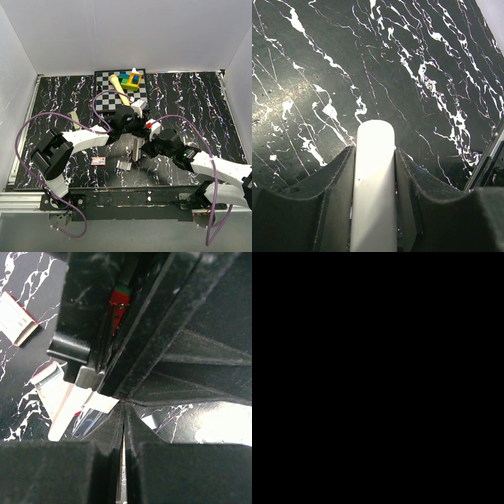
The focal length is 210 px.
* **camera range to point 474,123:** 0.40 metres
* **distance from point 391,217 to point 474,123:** 0.33 metres
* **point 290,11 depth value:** 0.23 metres
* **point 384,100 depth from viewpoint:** 0.29 metres
